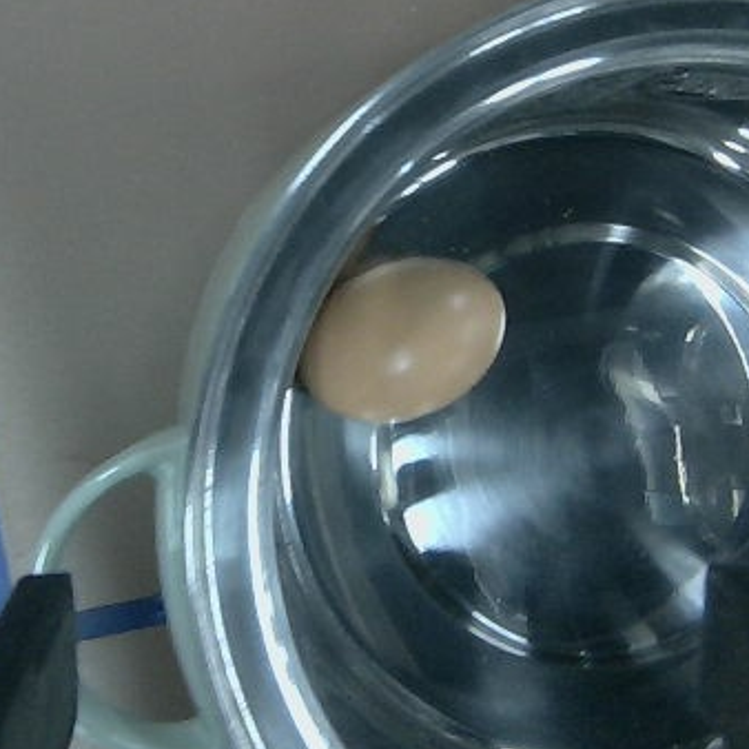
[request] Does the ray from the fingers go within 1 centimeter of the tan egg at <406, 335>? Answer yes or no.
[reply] No
